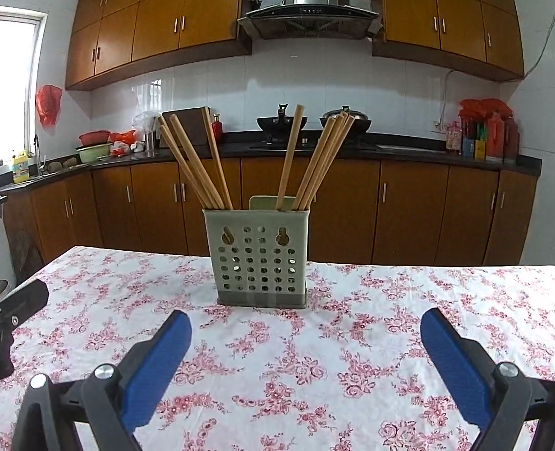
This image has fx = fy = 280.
In this picture, how far from the camera is the point at (162, 232) in m? No need to be exact. Answer in JSON.
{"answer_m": 1.66}
Tell me the distance from the camera to the point at (455, 423). (in m) No need to be exact. Answer in JSON.
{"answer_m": 0.16}
Any idea how far the point at (162, 380) is from the point at (162, 232) in m? No need to be exact. Answer in JSON.
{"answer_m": 1.72}
Would you say the point at (245, 65) lies more than 1.2 metres from where the camera is? Answer in JSON.
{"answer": true}
Is the point at (315, 42) or is the point at (257, 342) the farther one from the camera? Answer in JSON.
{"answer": "point at (315, 42)"}
